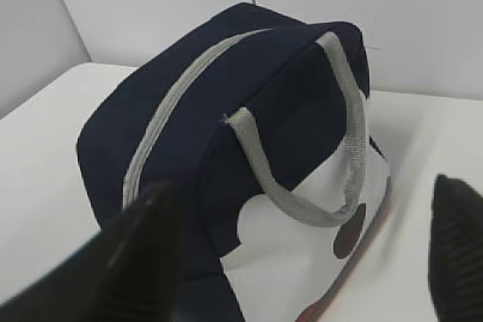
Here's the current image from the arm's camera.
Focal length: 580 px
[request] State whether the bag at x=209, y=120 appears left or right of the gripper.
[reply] left
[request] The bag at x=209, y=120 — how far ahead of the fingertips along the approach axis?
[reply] ~9.7 inches
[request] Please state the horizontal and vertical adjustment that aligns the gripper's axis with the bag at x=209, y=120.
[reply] left by 2.2 inches / down by 3.9 inches
